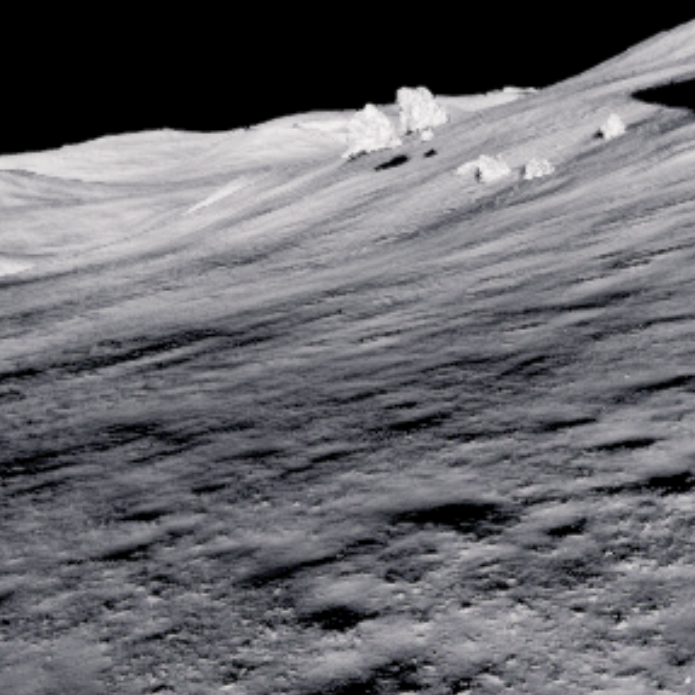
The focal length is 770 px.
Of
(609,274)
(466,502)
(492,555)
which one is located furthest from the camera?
(609,274)

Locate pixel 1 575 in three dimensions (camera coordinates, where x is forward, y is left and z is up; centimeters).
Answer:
(865, 374, -252)

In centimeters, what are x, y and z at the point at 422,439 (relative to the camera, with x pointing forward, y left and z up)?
(1001, -100, -122)

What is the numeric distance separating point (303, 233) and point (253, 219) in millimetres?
18685

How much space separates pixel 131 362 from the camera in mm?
23631

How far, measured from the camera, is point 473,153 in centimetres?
5572

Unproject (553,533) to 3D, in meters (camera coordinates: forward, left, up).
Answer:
(6.75, -1.89, -1.70)

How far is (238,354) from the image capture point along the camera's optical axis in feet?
65.7

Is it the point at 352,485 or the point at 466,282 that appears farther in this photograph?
the point at 466,282

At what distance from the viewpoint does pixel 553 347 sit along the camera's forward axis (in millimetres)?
12833

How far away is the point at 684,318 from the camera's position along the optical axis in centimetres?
1258

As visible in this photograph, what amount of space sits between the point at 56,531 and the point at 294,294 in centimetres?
2050

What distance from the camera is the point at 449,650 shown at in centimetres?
538

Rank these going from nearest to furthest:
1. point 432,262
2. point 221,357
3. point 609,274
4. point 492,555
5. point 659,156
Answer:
point 492,555 → point 609,274 → point 221,357 → point 432,262 → point 659,156

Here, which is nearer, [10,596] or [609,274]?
[10,596]

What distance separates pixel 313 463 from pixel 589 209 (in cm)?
2024

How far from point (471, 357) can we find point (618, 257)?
732 cm

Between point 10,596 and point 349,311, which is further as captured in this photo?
point 349,311

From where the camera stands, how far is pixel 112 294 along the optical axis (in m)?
49.2

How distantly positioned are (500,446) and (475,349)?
16.4ft

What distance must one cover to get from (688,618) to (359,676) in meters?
2.41

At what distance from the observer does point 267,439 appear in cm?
1163

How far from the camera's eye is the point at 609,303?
14778mm
